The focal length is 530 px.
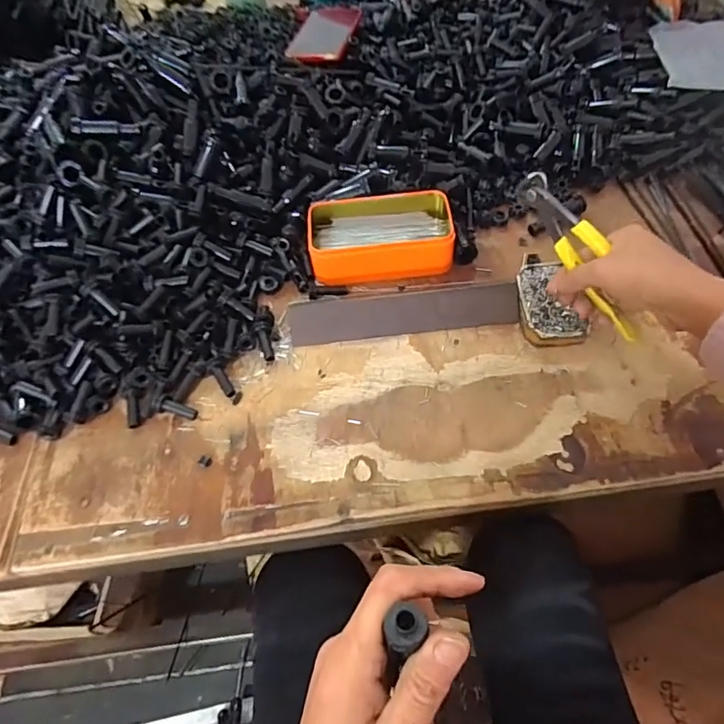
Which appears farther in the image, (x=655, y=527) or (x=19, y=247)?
(x=655, y=527)

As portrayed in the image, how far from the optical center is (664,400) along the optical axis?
1.456ft

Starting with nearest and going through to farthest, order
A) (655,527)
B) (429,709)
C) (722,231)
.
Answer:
(429,709)
(722,231)
(655,527)

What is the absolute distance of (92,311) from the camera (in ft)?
1.569

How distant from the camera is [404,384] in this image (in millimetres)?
481

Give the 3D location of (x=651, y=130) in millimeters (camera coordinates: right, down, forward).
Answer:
(333, -266, 595)

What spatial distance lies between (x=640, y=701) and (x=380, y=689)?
660mm

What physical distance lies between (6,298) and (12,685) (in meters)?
0.919

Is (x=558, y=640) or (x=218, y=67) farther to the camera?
(x=218, y=67)

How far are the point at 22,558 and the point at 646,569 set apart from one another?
84.3cm

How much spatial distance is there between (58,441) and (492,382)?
1.263 ft

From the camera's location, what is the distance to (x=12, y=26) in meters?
0.739

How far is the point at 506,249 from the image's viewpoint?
552mm

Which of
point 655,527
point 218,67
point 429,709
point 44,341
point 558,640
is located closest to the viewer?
point 429,709

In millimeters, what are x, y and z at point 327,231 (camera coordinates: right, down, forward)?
(-36, -138, 559)

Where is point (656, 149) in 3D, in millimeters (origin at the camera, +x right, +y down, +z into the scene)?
(332, -240, 584)

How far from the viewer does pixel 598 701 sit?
0.395 m

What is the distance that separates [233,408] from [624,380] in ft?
1.145

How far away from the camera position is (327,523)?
1.370 ft

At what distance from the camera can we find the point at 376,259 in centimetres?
53.8

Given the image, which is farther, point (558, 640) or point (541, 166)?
point (541, 166)

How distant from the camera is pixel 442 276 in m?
0.542

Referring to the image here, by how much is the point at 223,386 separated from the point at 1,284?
0.741 feet
